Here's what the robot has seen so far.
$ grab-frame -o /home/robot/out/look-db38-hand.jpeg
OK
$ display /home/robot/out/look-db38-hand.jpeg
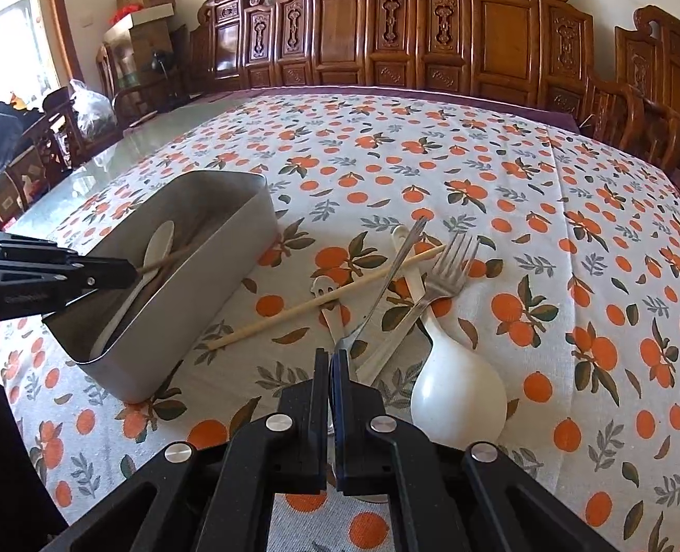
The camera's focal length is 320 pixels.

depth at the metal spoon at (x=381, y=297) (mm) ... 225
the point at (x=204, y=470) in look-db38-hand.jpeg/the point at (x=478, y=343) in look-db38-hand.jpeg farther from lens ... point at (x=478, y=343) in look-db38-hand.jpeg
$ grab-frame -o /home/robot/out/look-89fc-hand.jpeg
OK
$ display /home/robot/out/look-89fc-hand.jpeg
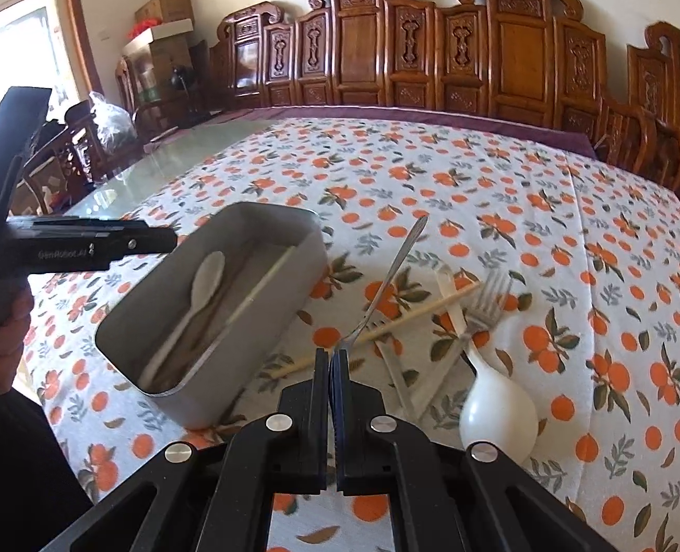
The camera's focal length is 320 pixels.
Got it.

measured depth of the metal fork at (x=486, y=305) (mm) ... 252
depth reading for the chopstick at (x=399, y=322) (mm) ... 246
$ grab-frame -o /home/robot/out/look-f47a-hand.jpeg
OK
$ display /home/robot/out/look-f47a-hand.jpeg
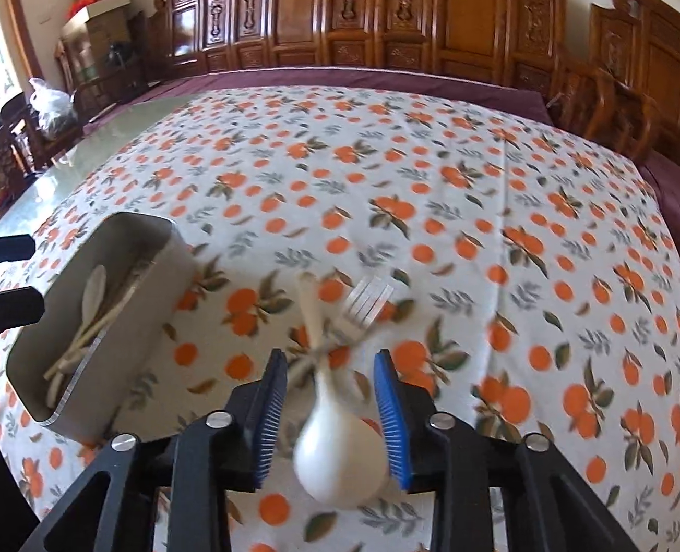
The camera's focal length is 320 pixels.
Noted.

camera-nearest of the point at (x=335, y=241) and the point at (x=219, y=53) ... point at (x=335, y=241)
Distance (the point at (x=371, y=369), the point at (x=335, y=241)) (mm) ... 128
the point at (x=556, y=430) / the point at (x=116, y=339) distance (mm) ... 324
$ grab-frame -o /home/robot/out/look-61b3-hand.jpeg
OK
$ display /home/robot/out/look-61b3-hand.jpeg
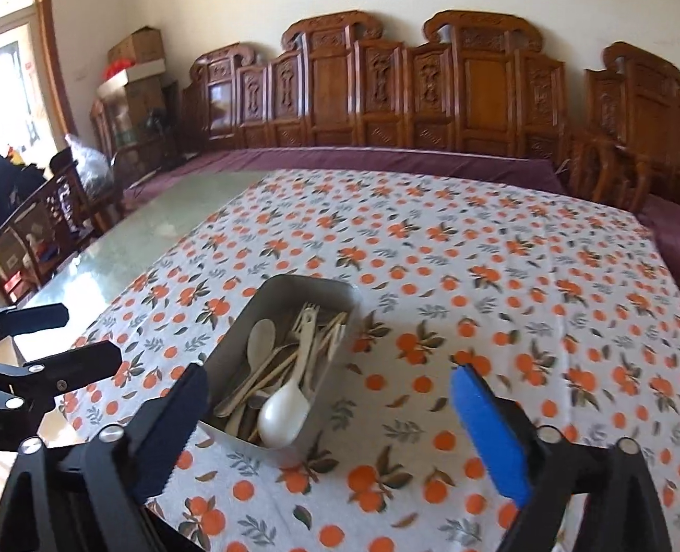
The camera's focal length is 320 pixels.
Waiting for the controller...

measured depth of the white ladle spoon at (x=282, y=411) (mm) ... 265
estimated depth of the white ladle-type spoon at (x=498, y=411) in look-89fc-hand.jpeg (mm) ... 163
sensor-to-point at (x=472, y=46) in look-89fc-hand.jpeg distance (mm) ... 943
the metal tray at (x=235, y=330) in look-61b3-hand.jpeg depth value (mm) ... 338
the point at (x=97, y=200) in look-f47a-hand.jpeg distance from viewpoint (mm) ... 404
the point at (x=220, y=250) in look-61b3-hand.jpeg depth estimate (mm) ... 571
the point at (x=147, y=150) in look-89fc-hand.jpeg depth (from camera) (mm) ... 1409
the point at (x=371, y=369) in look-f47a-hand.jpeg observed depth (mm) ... 215
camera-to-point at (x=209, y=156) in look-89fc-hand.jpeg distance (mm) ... 656
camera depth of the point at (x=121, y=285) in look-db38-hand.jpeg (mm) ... 187
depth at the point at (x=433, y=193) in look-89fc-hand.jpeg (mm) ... 399
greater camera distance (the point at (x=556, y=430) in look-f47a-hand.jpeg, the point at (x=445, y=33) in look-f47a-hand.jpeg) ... point at (x=445, y=33) in look-f47a-hand.jpeg
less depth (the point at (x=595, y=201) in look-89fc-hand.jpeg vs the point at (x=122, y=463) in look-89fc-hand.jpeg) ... point at (x=122, y=463) in look-89fc-hand.jpeg
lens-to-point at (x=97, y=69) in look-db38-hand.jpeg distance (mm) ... 1327
